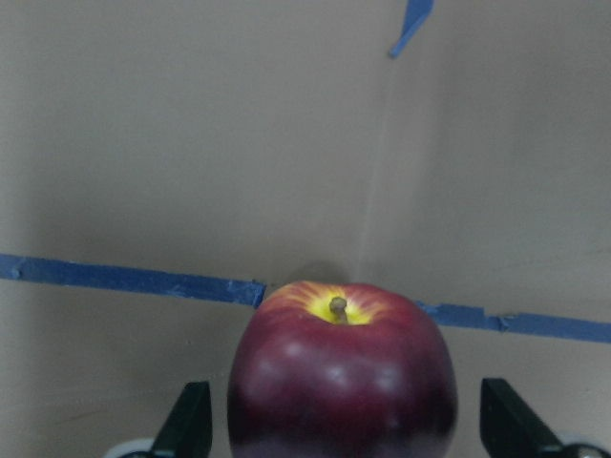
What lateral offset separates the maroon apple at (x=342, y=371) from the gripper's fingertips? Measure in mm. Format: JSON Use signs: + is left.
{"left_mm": 3}
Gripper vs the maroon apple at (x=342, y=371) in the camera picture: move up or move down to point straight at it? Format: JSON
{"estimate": "up"}
